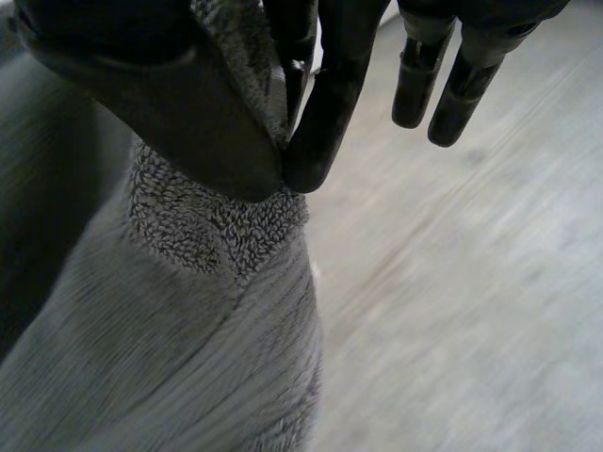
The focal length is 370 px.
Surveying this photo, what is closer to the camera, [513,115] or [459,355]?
[459,355]

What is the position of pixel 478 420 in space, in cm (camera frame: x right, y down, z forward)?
(25.7, 28.3, 52.6)

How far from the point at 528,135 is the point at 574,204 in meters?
0.201

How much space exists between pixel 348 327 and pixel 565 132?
2.108 feet

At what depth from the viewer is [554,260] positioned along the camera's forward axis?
25.17 inches

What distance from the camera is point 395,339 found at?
61.3 centimetres

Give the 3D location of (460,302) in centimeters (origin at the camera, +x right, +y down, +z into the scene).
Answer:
(27.5, 13.6, 62.7)

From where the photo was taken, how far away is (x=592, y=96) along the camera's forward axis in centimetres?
84.4

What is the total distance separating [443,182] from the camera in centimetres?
78.3

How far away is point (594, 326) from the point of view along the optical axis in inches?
22.37

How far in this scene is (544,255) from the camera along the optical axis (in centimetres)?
64.7

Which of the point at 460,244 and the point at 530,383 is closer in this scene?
the point at 530,383

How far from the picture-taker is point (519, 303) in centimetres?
60.8

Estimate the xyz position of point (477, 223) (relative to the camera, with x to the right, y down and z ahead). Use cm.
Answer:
(34.4, 0.1, 71.0)

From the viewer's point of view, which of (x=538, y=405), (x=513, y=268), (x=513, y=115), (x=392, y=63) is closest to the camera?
(x=538, y=405)

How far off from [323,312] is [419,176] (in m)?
0.367

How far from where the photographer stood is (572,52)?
941 mm

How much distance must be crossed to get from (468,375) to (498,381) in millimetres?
42

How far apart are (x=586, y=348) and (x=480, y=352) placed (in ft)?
0.494

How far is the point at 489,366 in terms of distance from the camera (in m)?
0.563

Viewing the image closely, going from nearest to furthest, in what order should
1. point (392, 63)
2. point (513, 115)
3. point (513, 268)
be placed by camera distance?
point (513, 268) → point (513, 115) → point (392, 63)

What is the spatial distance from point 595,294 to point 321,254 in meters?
0.461

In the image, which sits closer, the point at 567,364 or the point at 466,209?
the point at 567,364
